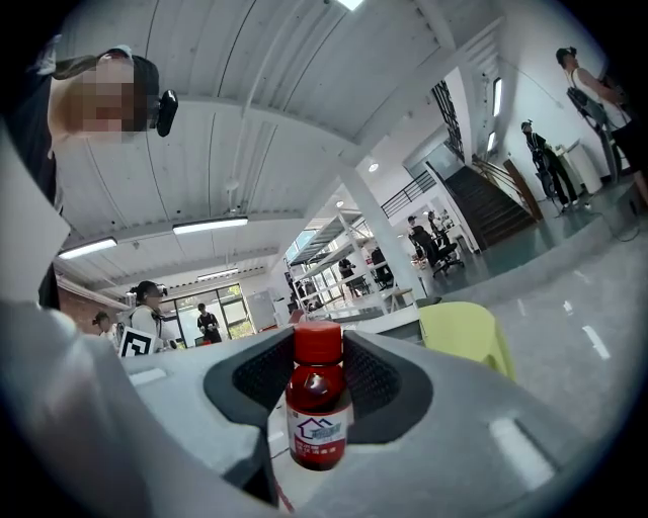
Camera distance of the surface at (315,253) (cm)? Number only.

341

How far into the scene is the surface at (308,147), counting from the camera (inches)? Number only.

76

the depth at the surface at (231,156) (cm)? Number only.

157

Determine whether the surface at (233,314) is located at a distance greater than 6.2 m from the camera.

no

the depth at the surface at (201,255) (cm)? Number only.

329

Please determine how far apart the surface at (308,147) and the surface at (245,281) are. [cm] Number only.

463

